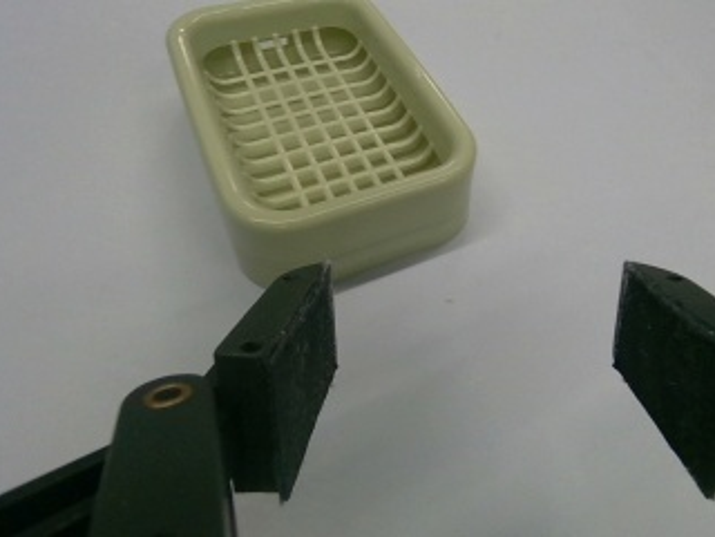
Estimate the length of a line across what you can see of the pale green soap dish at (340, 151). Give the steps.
Physical size: about 8.3 cm
Edge pixels: (209, 165), (435, 87)
Size in pixels = sqrt((435 - 209)^2 + (165 - 87)^2) = 239 px
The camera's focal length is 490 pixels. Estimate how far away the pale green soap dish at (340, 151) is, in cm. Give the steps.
Distance from the camera = focal length * physical size / size in pixels = 490 * 8.3 / 239 = 17.0 cm
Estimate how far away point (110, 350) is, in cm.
14.5
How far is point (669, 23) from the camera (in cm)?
28.1
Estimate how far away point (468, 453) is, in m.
0.137
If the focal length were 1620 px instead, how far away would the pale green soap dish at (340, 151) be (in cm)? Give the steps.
Distance from the camera = focal length * physical size / size in pixels = 1620 * 8.3 / 239 = 56.3 cm
